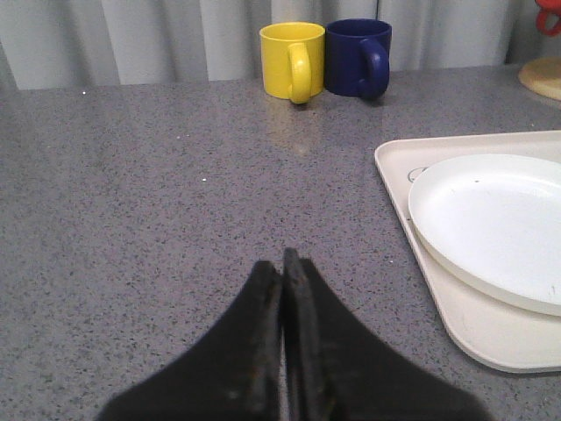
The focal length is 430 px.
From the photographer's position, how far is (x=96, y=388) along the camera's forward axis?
10.01 inches

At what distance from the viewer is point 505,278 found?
30.9 cm

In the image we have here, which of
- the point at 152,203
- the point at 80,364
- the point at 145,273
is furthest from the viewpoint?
the point at 152,203

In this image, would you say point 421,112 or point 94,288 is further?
point 421,112

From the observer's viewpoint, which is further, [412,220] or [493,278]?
[412,220]

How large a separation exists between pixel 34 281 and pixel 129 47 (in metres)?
0.428

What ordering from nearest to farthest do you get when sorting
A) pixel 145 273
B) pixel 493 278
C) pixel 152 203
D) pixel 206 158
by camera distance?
pixel 493 278, pixel 145 273, pixel 152 203, pixel 206 158

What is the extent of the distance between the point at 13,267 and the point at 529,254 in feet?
1.307

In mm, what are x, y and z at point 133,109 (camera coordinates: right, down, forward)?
(-201, -111, 588)

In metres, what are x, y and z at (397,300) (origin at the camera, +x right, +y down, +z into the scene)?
(0.081, 0.076, 0.300)

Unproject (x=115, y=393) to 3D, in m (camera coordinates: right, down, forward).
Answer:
(-0.096, 0.117, 0.251)

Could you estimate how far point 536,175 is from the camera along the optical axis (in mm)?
404

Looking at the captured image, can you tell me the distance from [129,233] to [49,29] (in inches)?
16.23

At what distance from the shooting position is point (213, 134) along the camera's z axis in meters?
0.517

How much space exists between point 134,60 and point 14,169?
26.7 centimetres

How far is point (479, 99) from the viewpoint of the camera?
57.5 centimetres

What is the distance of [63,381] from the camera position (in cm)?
25.9

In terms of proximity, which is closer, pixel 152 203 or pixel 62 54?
pixel 152 203

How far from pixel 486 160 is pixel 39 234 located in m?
0.414

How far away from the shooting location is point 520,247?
1.099ft

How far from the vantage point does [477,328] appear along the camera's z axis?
278 millimetres

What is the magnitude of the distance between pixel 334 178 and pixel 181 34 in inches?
14.86

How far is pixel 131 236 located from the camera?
0.366m
